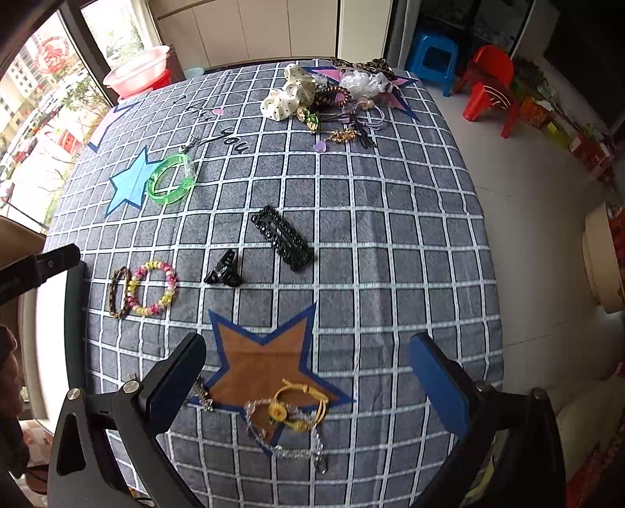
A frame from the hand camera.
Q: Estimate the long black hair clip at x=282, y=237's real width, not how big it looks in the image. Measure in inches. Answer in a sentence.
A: The breadth of the long black hair clip at x=282, y=237 is about 1.2 inches.
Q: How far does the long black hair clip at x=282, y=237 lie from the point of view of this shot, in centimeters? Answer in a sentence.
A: The long black hair clip at x=282, y=237 has a depth from the camera of 24.7 centimeters.
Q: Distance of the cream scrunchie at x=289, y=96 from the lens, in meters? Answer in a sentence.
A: In this image, the depth of the cream scrunchie at x=289, y=96 is roughly 0.266 meters.
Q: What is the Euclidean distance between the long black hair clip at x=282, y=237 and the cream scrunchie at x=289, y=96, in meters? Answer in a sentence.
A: Between the long black hair clip at x=282, y=237 and the cream scrunchie at x=289, y=96, the distance is 0.202 meters.
